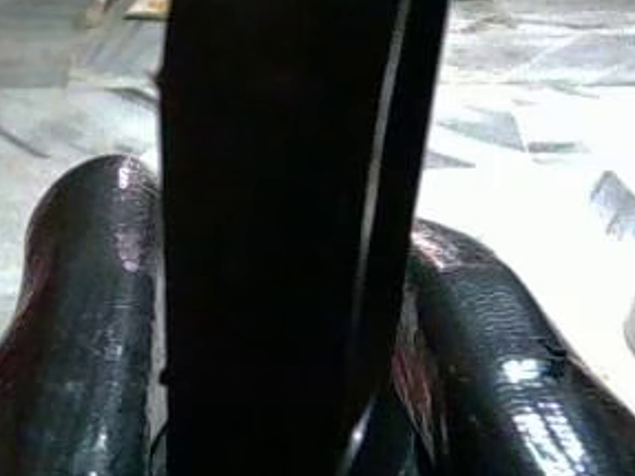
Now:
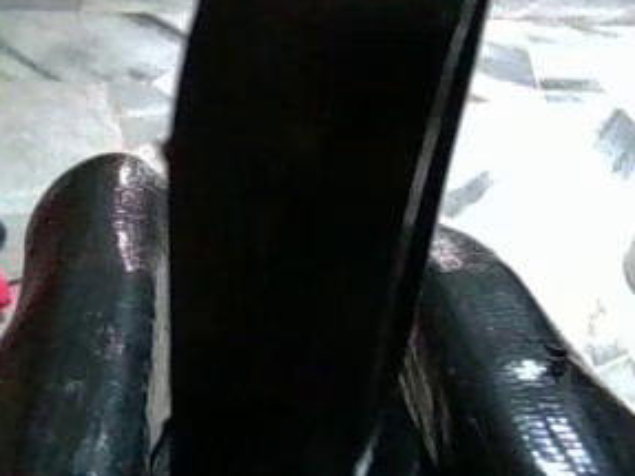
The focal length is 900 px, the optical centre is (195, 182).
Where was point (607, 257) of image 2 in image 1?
[606, 322]
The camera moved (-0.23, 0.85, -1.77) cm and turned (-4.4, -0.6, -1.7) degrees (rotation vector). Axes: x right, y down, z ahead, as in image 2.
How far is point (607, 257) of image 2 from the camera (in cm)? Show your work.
Same point in image 1: (606, 322)
Lens distortion: small
With the camera's turn undone = (606, 322) rotated by (4.4, 0.6, 1.7) degrees = (610, 265)
Parallax in y = 265 - 257 = 8 px, too small to triangulate
Depth by eye ≈ 127.0 cm
